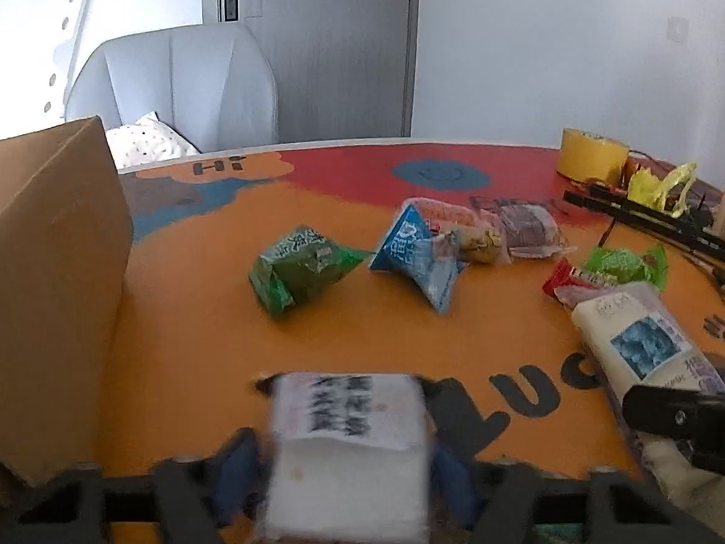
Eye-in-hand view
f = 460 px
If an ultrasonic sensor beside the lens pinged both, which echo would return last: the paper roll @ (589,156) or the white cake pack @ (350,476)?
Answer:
The paper roll.
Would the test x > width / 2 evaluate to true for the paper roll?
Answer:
Yes.
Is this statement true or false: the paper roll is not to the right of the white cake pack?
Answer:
False.
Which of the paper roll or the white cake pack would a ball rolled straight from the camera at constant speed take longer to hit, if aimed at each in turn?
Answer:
The paper roll.
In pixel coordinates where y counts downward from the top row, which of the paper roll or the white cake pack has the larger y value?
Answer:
The white cake pack.
